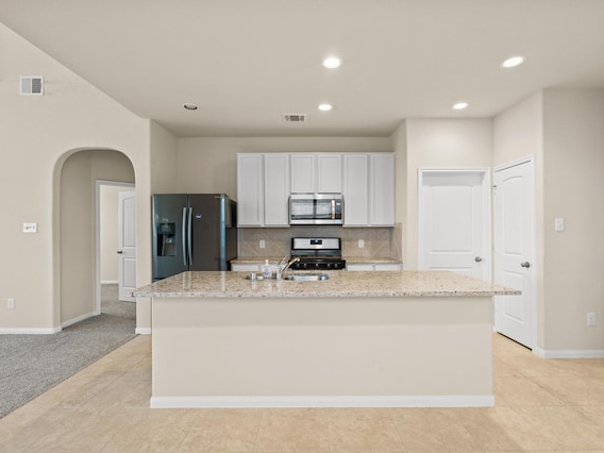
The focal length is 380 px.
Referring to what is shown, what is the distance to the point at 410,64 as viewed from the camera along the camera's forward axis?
10.1 feet

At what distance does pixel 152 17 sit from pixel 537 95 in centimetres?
351

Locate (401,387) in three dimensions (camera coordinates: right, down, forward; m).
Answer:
(0.70, 1.14, 2.66)

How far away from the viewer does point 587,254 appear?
11.8 ft

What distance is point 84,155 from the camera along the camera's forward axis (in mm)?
5532

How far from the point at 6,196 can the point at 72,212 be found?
0.77 meters

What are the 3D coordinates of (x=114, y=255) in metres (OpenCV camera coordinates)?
(-4.35, 0.68, 8.90)

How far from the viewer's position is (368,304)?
268 cm

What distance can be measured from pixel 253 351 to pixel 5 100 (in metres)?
4.55

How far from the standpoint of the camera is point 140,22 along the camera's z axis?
2463 mm

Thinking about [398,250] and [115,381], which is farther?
[398,250]

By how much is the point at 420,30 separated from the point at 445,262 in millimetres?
2962

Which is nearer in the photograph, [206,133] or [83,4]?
[83,4]

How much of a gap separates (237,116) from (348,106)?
1.32 metres

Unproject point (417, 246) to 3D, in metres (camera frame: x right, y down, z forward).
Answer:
(1.40, 0.24, 4.57)

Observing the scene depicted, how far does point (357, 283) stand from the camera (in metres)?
2.77

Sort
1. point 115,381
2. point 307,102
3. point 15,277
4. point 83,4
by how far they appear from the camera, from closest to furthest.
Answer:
point 83,4, point 115,381, point 307,102, point 15,277

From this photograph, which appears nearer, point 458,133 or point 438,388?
point 438,388

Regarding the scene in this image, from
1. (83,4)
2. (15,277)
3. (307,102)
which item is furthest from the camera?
(15,277)

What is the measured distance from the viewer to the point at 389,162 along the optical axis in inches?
202

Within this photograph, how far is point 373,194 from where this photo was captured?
514 centimetres

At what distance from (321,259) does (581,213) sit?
113 inches

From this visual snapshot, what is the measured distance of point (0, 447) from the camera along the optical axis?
2263 millimetres
